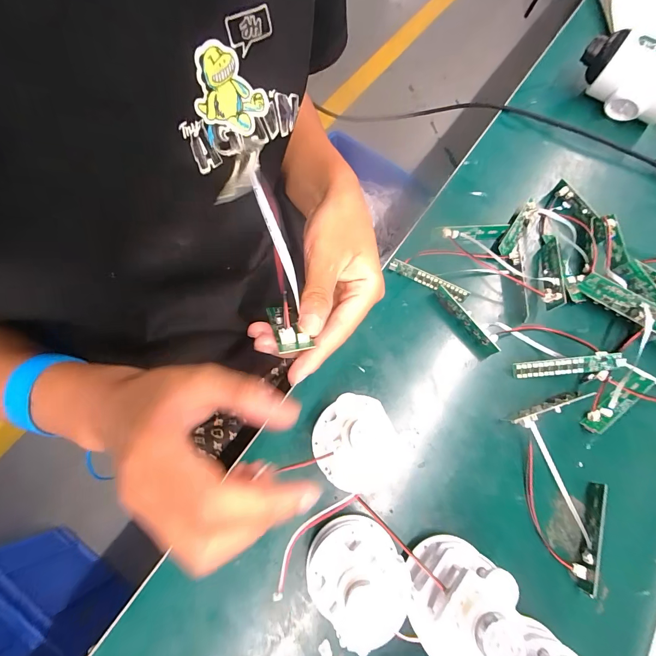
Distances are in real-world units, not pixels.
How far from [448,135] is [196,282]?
1.525 metres

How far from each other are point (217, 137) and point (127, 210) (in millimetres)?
79

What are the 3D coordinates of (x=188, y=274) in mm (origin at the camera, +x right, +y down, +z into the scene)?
(-120, -46, 282)

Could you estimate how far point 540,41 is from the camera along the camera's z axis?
160.8 centimetres

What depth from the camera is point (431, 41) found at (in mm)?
1639

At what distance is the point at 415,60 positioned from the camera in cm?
162.4

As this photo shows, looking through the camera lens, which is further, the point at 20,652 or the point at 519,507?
the point at 20,652

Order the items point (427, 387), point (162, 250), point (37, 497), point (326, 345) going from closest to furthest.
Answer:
point (326, 345)
point (162, 250)
point (427, 387)
point (37, 497)

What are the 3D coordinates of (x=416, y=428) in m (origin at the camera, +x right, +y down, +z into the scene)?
(0.081, 0.093, 0.302)

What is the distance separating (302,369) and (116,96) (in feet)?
0.580

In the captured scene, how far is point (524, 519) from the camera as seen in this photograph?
277 millimetres

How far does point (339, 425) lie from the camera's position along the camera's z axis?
23.8cm

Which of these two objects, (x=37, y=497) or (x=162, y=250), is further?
(x=37, y=497)

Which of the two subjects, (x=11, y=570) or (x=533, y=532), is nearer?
(x=533, y=532)

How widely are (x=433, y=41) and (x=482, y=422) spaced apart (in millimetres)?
2056

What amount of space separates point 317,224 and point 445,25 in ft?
6.971

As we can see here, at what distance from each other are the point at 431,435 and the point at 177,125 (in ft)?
1.008

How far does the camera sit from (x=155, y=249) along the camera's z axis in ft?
0.818

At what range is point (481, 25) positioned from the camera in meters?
1.659

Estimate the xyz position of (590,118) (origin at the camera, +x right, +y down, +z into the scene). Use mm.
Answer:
(366, -292, 456)

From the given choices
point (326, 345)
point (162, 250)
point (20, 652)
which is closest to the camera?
point (326, 345)

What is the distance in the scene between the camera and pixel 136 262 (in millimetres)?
245

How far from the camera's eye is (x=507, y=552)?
26.4cm
